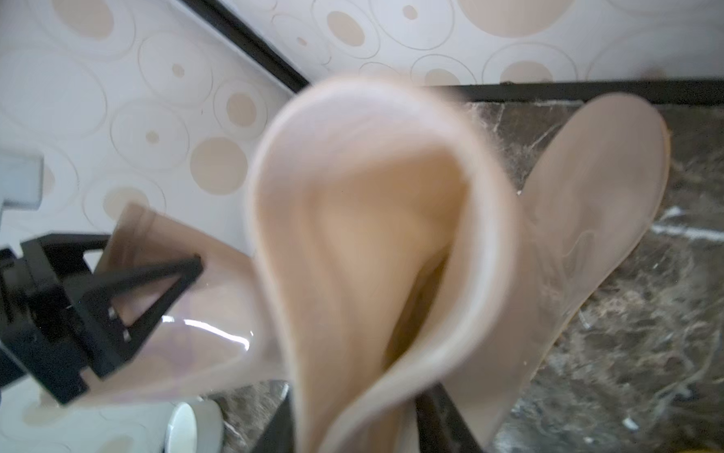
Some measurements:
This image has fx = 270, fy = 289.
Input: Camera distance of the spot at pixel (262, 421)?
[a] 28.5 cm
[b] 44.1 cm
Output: b
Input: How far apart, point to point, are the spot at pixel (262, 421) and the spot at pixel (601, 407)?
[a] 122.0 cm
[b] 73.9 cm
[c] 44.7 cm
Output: c
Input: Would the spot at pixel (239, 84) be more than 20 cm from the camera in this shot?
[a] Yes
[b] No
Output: a
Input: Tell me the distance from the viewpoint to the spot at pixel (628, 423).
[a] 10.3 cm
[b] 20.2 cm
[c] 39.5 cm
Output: b
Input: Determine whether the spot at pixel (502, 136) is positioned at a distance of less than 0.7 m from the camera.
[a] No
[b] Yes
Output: b
